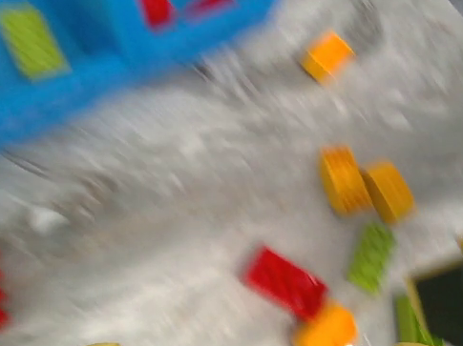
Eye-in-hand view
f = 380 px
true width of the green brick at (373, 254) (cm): 3
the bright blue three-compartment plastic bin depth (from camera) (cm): 27
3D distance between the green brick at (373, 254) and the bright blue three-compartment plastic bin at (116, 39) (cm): 27
